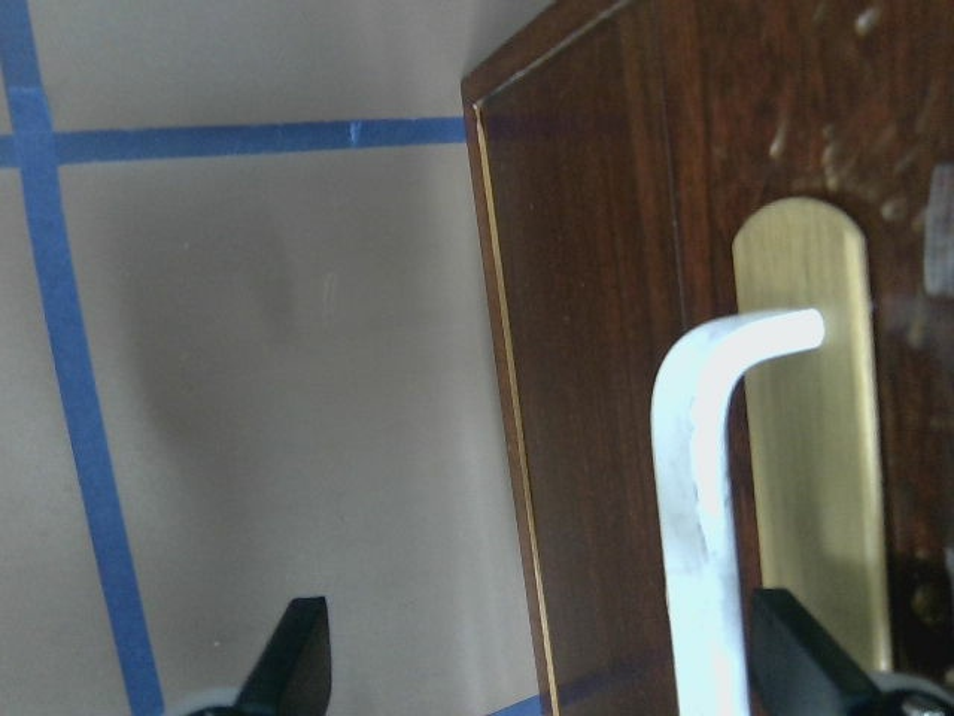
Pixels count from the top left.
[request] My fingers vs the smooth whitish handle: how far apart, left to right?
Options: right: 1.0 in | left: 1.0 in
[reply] right: 1.0 in
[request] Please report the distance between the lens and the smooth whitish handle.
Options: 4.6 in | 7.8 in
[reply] 4.6 in
